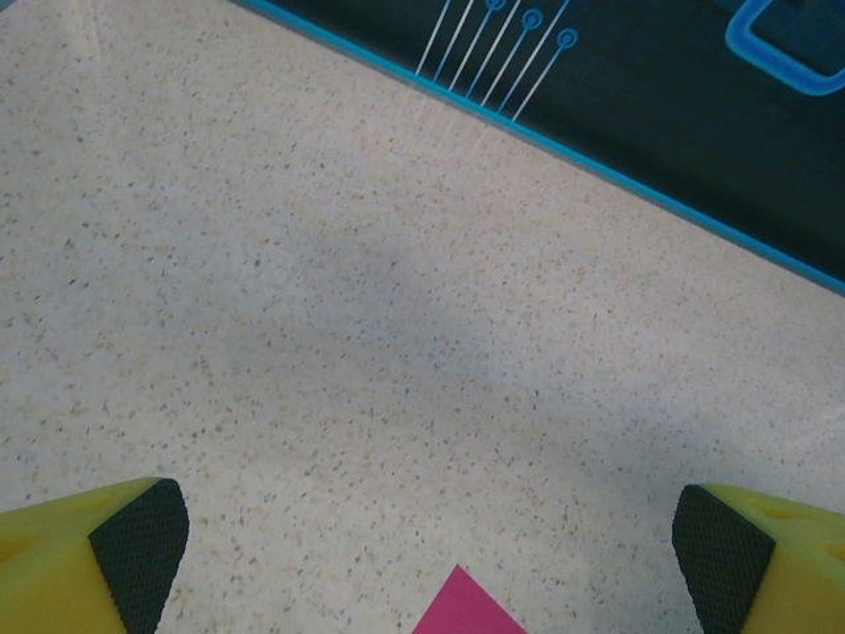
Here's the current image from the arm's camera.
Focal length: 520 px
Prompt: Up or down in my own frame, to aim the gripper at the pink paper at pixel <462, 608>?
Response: You'd move down.

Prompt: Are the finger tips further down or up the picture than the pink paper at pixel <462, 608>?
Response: The finger tips are further up in the picture.

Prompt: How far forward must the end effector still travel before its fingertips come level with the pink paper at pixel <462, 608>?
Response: Around 109 mm to go.

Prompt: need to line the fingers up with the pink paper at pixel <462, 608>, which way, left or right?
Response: Right, I think.

